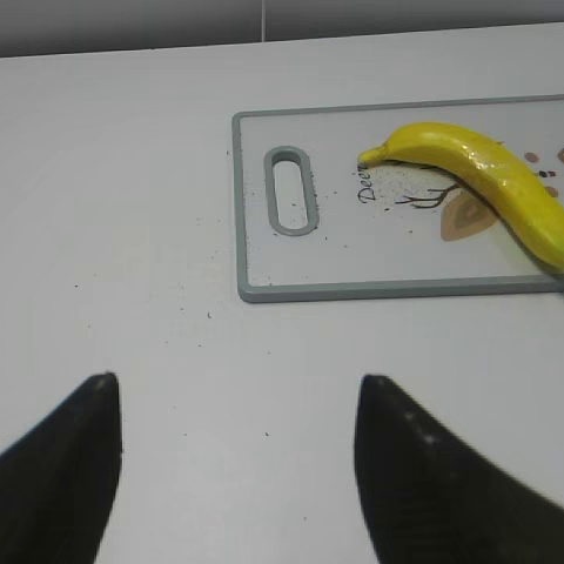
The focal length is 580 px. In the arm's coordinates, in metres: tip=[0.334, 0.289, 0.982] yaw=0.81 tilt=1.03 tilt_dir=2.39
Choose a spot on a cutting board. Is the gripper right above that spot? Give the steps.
Cutting board: at (254, 252)
Going straight down, the gripper lands: below the picture
Offset right in the picture ≈ 0.014 m
Offset up in the picture ≈ 0.234 m
Picture right, in the arm's axes = (cos(yaw), sin(yaw)) = (cos(0.81), sin(0.81)) = (0.689, 0.724)
Picture up, in the arm's axes = (-sin(yaw), cos(yaw)) = (-0.724, 0.689)
Move = offset right × picture right + offset up × picture up = 0.014 × (0.689, 0.724) + 0.234 × (-0.724, 0.689) = (-0.160, 0.171) m
Goal = tip + move = (0.334, 0.289) + (-0.160, 0.171) = (0.174, 0.460) m
Length of the move = √((-0.160)² + 0.171²) = 0.234 m
Lined up (within 0.02 m)? 0.234 ≥ 0.02, so no
